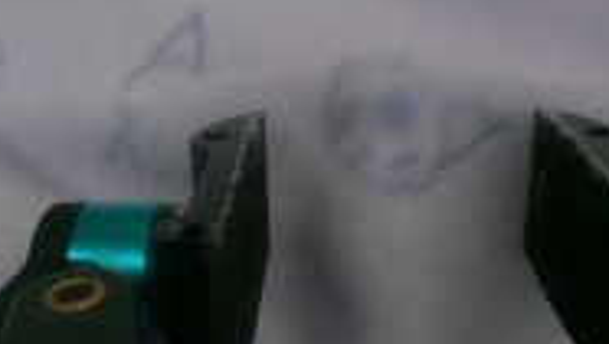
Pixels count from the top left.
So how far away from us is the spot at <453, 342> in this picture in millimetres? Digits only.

97

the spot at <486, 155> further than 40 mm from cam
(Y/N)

Y.

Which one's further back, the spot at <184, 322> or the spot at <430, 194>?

spot at <430, 194>

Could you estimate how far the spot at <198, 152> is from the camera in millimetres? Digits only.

94

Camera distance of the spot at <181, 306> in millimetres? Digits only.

74

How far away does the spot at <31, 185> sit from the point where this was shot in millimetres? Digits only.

118

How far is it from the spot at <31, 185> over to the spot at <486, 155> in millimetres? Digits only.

74

